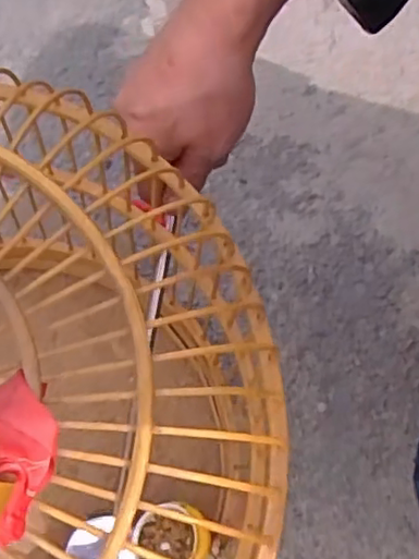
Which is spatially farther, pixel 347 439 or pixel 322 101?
pixel 322 101

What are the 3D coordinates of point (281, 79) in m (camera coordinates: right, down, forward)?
(0.074, -0.207, 0.706)

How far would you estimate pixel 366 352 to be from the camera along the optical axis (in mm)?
599

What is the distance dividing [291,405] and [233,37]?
34.1 cm

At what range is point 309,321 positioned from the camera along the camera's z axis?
606 mm

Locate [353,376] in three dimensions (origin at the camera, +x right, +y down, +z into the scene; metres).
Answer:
(0.124, 0.084, 0.591)

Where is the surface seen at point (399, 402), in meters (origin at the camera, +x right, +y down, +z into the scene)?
(0.160, 0.104, 0.579)

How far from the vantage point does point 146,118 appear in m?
0.372

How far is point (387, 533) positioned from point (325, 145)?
0.360 meters

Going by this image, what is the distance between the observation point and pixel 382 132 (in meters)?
0.687

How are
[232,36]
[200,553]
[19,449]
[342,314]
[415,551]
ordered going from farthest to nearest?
1. [342,314]
2. [415,551]
3. [200,553]
4. [232,36]
5. [19,449]

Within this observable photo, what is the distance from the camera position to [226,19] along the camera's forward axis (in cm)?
33.8

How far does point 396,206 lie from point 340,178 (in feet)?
0.195

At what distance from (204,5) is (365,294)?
346 mm

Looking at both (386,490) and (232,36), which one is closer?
(232,36)

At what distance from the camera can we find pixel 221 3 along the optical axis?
33.7 cm

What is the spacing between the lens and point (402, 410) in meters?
0.576

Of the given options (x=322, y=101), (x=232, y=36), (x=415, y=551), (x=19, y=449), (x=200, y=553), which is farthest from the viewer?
(x=322, y=101)

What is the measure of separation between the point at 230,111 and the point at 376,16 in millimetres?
90

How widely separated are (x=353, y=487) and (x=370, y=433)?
0.047 metres

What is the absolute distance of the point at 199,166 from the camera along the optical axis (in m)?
0.394

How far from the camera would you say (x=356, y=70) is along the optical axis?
2.356 feet
